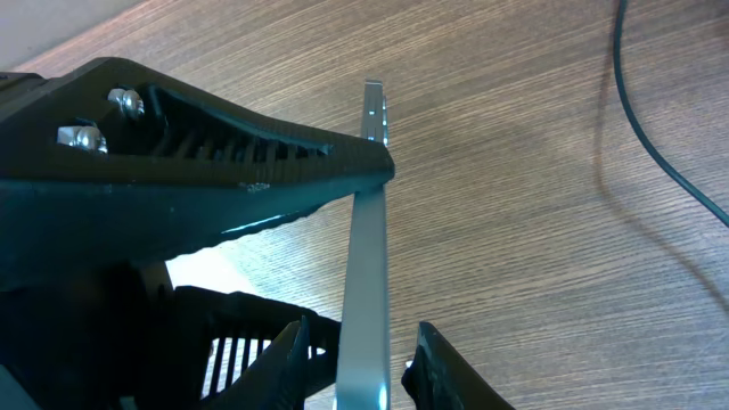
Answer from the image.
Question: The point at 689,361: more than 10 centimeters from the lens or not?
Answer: yes

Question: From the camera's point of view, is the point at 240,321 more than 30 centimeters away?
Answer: no

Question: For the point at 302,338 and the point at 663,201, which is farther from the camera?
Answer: the point at 663,201

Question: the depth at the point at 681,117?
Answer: 24.0 centimeters

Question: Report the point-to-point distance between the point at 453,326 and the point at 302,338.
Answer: 18.9 centimeters

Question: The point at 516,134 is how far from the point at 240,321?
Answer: 22.3 centimeters

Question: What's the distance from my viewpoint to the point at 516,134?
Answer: 26.6 centimeters

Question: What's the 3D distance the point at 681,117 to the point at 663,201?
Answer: 5.8 centimeters

